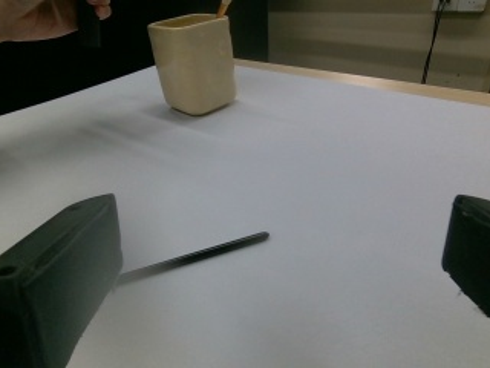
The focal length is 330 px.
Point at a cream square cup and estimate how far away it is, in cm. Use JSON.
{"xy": [189, 37], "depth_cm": 38.0}
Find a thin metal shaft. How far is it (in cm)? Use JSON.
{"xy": [169, 264], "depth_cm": 23.0}
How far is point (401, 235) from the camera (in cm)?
23.0
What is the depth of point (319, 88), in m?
0.480
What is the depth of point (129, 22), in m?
0.912
